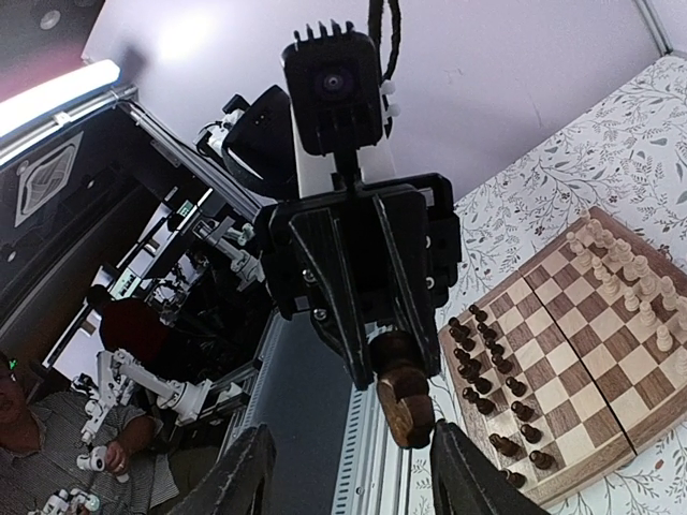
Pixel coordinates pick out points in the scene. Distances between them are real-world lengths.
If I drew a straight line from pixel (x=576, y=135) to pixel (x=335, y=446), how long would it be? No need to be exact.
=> 688 mm.
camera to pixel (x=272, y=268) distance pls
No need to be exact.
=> 183 mm.
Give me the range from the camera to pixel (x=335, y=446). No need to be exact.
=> 519 mm.
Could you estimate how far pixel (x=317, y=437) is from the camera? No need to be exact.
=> 568 mm.
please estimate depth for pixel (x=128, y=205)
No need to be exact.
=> 3993 mm.
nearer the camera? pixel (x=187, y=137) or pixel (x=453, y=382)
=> Pixel (x=453, y=382).
